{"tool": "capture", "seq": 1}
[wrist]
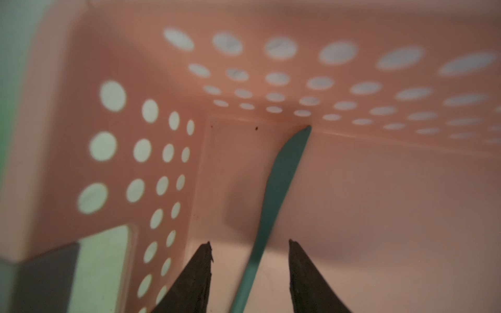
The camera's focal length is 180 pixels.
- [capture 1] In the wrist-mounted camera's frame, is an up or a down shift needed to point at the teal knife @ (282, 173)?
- up
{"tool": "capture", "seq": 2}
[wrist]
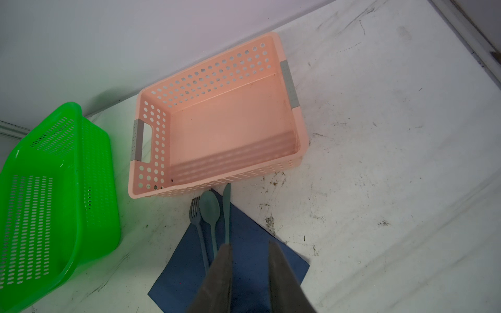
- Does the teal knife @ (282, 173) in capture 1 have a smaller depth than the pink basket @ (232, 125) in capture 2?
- yes
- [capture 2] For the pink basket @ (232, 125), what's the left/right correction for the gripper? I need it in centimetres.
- left by 2.6 cm
